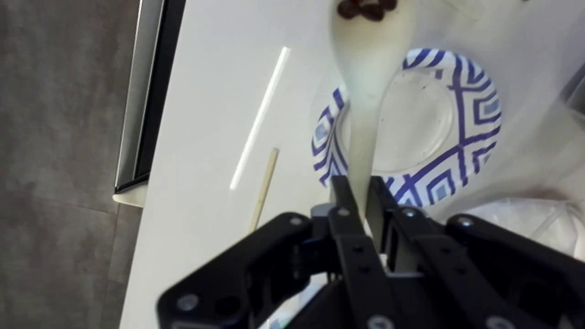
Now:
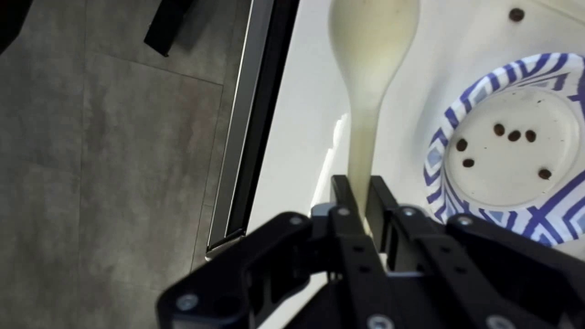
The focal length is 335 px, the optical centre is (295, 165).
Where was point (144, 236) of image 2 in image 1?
[67, 153]
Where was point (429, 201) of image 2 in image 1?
[315, 169]
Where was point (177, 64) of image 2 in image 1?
out of view
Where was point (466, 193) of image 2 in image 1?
[354, 159]
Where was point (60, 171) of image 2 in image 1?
out of view
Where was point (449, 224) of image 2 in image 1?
on the gripper
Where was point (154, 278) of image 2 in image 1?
[81, 196]
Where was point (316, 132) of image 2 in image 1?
[218, 93]
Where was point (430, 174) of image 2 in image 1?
[317, 147]
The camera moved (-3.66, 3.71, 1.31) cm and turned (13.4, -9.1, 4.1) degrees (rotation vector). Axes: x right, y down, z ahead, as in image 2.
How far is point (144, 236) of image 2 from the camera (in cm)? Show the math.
In image 1: (67, 153)
Lens distortion: small
Corrected for the turn = (67, 153) rotated by (-13.4, 9.1, -4.1) degrees = (136, 244)
Parallax in x = 136 - 144 = -8 px, too small to triangulate
Depth ≈ 136.4 cm
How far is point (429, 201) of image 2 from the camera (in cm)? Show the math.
In image 1: (315, 169)
Lens distortion: small
Corrected for the turn = (315, 169) rotated by (-13.4, 9.1, -4.1) degrees = (374, 247)
Parallax in x = 374 - 429 = -55 px
Pixels from centre = 374 - 295 = 79 px
Depth = (focal length · move right - pixels from centre · move ahead) / parallax = (335 · (-3.66) - 79 · 1.31) / (-55) = (-1226.1 - 103.49) / (-55) = -1329.59 / (-55) = 24.2 cm
